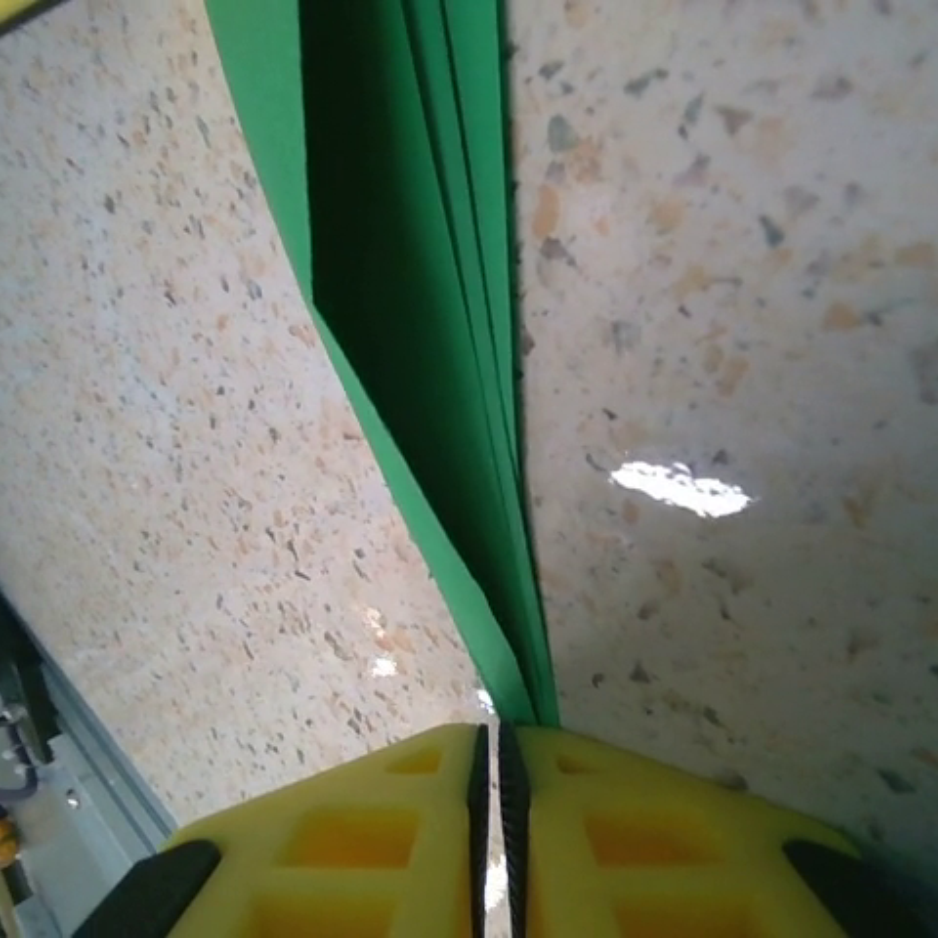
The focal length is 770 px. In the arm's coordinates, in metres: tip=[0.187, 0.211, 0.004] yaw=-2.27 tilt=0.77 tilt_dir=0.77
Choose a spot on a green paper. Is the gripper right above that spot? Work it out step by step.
Green paper: at (370, 98)
Spot straight below the gripper: (513, 749)
Error right in the image ≈ -0.017 m
Error up in the image ≈ 0.073 m
Image right, in the arm's axes = (cos(yaw), sin(yaw)) = (cos(-2.27), sin(-2.27)) = (-0.644, -0.765)
Image up, in the arm's axes = (-sin(yaw), cos(yaw)) = (0.765, -0.644)
Move = error right * image right + error up * image up = -0.017 * (-0.644, -0.765) + 0.073 * (0.765, -0.644) = (0.067, -0.034) m
New position = tip + move = (0.187, 0.211) + (0.067, -0.034) = (0.254, 0.177) m
Distance to move = sqrt(0.067^2 + (-0.034)^2) = 0.075 m
Lined up (within 0.02 m)? 0.075 >= 0.02, so no
